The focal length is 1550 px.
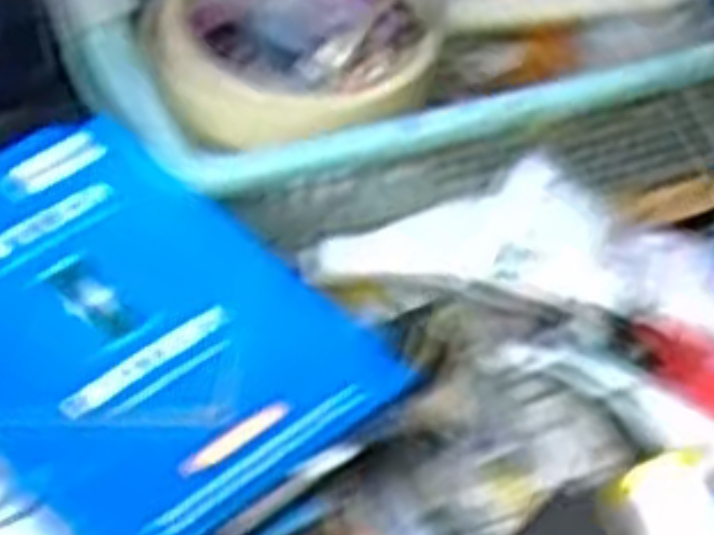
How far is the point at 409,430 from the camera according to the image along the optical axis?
470mm

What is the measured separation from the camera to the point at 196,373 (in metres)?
0.417

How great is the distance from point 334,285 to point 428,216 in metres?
0.038

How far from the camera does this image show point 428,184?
1.656 feet

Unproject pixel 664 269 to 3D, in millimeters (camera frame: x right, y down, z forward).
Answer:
(97, 1, 492)

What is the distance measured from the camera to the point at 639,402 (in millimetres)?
439

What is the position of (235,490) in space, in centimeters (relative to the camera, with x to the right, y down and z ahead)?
(-3.2, 5.8, 39.8)

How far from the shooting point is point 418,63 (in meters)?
0.523

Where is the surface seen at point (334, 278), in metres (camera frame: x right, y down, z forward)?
(-0.008, 0.004, 0.509)

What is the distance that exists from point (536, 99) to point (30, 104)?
0.542 ft

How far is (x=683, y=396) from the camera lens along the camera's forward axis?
0.458 m

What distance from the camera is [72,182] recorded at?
461 mm

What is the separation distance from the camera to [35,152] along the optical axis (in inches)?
18.67

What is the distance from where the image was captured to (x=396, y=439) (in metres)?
0.466
